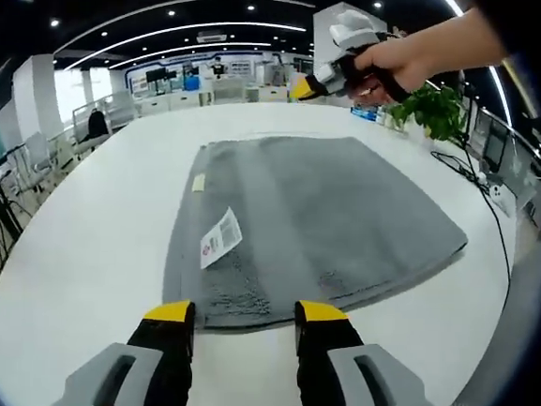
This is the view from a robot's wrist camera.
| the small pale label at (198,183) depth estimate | 10.3 in |
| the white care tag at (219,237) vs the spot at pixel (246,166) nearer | The white care tag at (219,237) |
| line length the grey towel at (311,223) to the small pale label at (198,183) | 6.4 in |
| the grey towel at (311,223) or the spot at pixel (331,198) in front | The grey towel at (311,223) |
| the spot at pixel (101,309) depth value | 3.9 in |
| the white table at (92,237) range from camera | 6.4 in |
